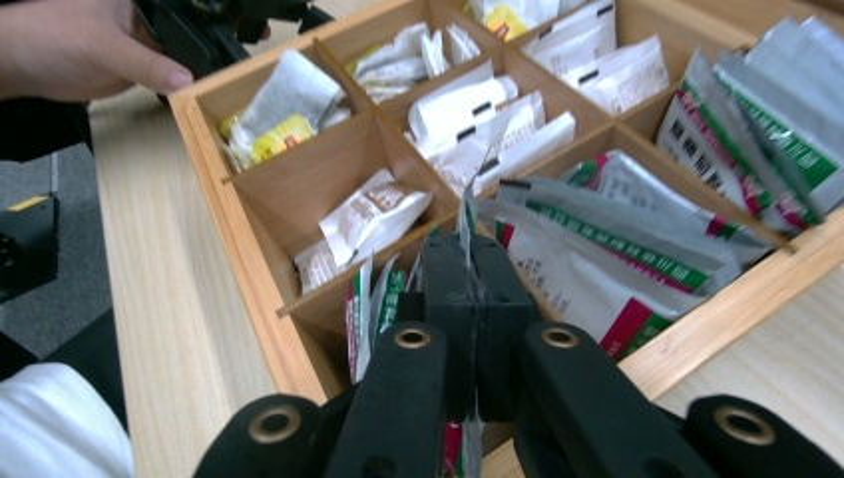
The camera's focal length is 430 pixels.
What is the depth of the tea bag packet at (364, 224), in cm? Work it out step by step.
True size: about 4.3 cm
Endpoints: (333, 252), (408, 187)
Size in the image = sqrt((408 - 333)^2 + (252 - 187)^2) = 99 px
Distance from the camera = focal length * true size / size in the image = 430 * 4.3 / 99 = 18.7 cm
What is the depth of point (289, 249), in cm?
22.1
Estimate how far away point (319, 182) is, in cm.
20.1
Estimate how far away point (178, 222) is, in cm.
26.8
